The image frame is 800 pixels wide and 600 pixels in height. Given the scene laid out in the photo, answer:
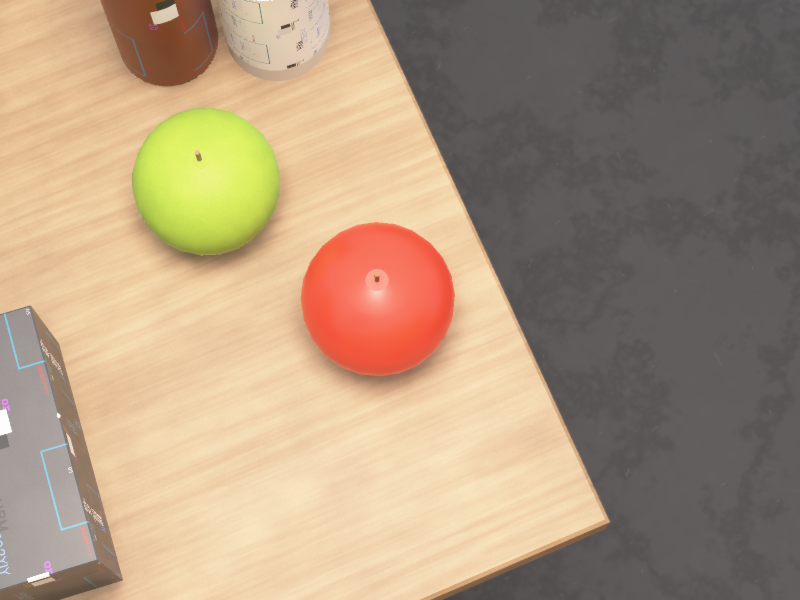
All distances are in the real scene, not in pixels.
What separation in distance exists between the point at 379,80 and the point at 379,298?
155 mm

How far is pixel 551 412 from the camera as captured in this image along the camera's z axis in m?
0.947

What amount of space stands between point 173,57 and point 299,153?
0.274ft

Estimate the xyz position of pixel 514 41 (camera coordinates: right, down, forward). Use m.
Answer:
(0.111, -0.250, 1.811)

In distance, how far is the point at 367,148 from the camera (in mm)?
984

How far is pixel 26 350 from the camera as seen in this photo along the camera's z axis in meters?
0.875

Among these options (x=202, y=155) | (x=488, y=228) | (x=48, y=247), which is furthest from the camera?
(x=488, y=228)

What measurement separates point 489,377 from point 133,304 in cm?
18.6

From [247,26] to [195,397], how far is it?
0.188m

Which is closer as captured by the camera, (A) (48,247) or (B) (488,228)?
(A) (48,247)

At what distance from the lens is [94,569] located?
2.850 ft

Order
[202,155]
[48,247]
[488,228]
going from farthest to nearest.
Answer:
[488,228] > [48,247] > [202,155]

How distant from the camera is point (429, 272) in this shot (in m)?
0.901

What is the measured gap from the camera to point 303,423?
945mm

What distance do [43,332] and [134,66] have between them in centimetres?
15.8

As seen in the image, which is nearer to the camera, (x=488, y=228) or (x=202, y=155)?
(x=202, y=155)

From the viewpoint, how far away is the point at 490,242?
5.769 ft

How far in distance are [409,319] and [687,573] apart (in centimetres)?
85.7

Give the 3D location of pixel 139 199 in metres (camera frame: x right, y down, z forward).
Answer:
(-0.129, -0.050, 0.925)

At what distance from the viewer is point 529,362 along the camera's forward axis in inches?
37.54

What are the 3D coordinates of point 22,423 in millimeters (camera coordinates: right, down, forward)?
(-175, 57, 866)

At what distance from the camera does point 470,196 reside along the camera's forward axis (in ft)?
5.807

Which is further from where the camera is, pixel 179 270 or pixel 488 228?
pixel 488 228
